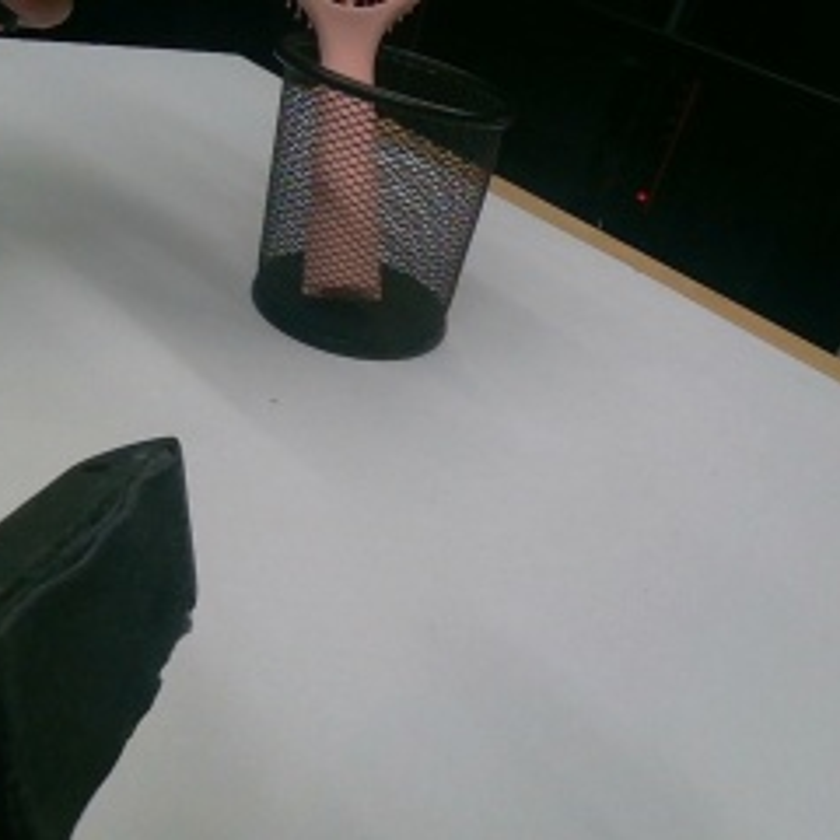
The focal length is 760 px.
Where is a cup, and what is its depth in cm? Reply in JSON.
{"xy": [407, 194], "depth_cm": 26.3}
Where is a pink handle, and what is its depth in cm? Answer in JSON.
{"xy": [337, 211], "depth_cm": 26.7}
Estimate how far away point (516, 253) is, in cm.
44.3
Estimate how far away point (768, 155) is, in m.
1.659
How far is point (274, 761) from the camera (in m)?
0.157
